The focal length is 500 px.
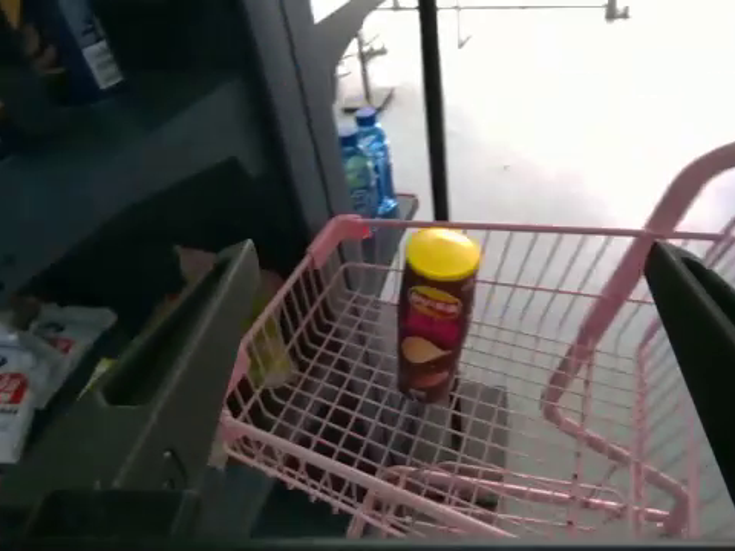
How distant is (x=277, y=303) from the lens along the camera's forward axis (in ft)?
1.546

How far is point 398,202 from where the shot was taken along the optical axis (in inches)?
35.60

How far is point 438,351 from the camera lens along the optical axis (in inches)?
16.99

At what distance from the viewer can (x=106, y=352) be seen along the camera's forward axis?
68.9 centimetres

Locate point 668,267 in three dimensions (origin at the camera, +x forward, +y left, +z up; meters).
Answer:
(0.109, -0.069, 0.002)

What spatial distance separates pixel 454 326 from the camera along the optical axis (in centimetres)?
40.9

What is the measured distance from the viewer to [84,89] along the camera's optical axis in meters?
0.448

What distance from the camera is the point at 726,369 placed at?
0.085m

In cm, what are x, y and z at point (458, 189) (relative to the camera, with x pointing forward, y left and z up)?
(185.0, -34.3, 32.3)

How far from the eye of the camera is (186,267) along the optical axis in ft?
1.929

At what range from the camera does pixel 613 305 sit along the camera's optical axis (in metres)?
0.508

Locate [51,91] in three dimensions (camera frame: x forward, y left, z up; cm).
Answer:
(45.4, 27.2, 16.0)
